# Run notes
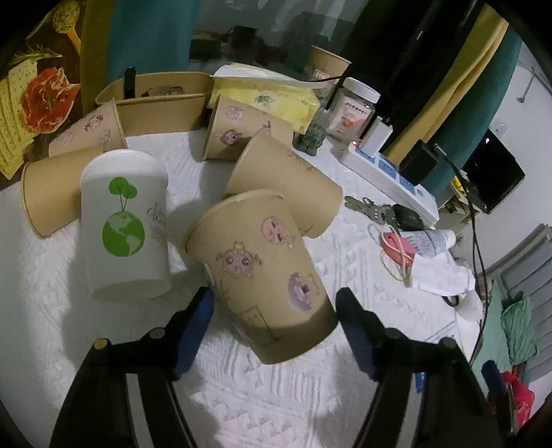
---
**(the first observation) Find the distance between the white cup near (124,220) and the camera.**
About 9.1 cm

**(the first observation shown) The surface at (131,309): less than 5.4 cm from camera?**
No

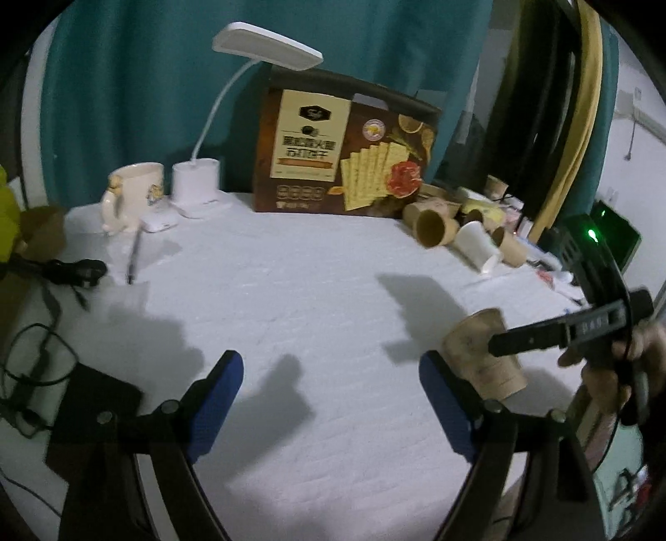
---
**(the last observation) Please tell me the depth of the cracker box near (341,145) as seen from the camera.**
About 37.9 cm

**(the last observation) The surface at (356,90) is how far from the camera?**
About 31.9 cm

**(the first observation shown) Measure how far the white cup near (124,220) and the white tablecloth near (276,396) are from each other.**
About 14.3 cm

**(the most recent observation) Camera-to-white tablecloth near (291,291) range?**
About 27.9 cm

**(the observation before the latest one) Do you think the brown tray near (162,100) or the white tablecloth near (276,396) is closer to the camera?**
The white tablecloth

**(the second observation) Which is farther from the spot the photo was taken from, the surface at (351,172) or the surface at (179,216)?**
The surface at (351,172)

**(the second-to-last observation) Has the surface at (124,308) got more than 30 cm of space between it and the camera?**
No

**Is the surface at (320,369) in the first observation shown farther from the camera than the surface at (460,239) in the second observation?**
No

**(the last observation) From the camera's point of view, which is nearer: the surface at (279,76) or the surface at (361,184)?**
The surface at (279,76)

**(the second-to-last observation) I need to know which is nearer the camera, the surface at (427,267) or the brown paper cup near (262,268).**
The brown paper cup near (262,268)

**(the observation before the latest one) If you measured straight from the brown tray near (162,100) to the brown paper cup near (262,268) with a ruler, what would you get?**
About 22.4 cm

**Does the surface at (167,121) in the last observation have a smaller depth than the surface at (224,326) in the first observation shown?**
No

